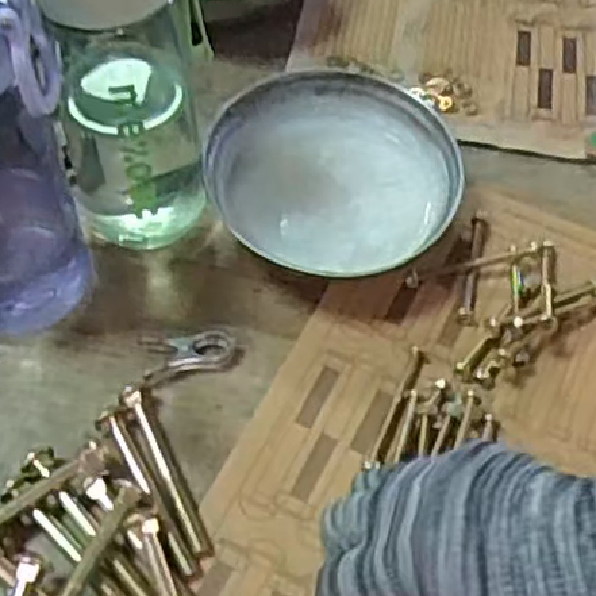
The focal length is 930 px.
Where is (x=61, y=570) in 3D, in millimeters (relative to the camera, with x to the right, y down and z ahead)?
(-114, 132, 449)

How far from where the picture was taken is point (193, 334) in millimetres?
518

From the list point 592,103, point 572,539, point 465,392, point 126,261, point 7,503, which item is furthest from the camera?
point 592,103

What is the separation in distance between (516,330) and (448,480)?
0.474 ft

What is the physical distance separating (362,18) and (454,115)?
0.377ft

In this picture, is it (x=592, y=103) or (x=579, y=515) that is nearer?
(x=579, y=515)

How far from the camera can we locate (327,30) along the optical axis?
25.69 inches

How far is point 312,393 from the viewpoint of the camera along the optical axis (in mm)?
494

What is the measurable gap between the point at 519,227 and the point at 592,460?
147mm

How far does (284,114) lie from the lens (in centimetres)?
56.6

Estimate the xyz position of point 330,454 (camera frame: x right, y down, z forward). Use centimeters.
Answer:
(1.7, 8.1, 47.9)

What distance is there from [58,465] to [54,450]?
15 millimetres

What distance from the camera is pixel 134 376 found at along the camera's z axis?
504mm

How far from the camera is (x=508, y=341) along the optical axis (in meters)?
0.49

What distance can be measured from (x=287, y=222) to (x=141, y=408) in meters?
0.13

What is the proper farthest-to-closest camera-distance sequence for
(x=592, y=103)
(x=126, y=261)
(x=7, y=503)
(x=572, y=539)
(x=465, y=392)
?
(x=592, y=103), (x=126, y=261), (x=465, y=392), (x=7, y=503), (x=572, y=539)

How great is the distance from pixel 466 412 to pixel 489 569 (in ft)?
0.46

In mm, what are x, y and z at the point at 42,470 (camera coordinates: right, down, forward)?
(-126, 86, 459)

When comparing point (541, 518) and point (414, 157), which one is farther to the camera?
point (414, 157)

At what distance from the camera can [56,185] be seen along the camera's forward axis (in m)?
0.51

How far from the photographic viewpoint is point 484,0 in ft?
2.19

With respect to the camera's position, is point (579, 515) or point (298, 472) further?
point (298, 472)

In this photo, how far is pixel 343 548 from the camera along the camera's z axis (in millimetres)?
390
